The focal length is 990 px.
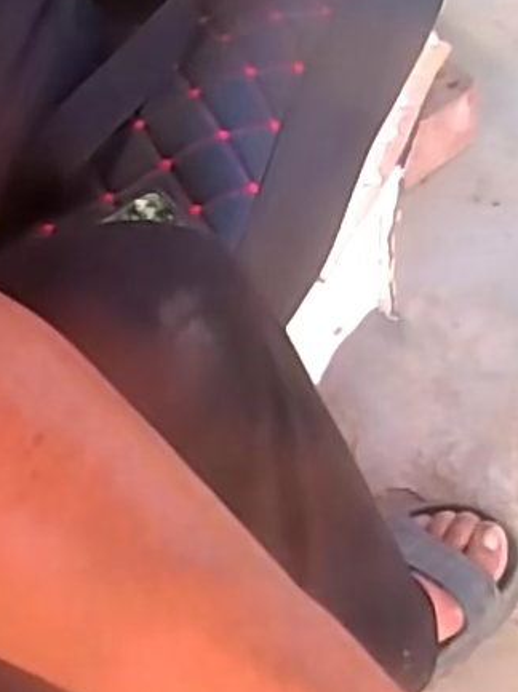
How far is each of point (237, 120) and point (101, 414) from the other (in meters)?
0.397

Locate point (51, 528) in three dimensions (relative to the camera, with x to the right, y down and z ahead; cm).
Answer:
(-5.6, 4.9, 27.8)

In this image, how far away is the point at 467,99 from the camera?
1.002m

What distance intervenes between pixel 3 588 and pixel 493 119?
916mm

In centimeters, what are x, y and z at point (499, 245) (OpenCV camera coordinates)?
(24.5, -10.3, 100.5)

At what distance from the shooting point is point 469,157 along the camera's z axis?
1.059 meters

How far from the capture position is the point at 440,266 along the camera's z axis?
0.997 meters

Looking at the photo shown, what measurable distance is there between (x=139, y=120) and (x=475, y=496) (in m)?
0.436

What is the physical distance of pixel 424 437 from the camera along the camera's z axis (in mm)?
899

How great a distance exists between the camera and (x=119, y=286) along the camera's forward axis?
0.372m

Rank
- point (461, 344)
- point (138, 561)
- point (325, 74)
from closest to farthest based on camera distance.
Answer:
1. point (138, 561)
2. point (325, 74)
3. point (461, 344)

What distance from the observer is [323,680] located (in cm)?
25.2

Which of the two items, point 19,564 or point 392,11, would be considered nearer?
point 19,564

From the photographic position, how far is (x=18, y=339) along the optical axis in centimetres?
31.0

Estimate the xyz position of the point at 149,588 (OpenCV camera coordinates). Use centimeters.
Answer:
(-2.9, 6.3, 27.0)

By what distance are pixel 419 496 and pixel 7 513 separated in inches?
24.97

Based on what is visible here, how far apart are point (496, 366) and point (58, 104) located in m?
0.486

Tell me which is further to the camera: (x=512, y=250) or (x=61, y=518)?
(x=512, y=250)

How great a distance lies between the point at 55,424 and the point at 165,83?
0.424 metres

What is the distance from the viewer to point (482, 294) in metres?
0.973

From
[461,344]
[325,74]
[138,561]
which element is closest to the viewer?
[138,561]

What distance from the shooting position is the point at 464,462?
34.91 inches
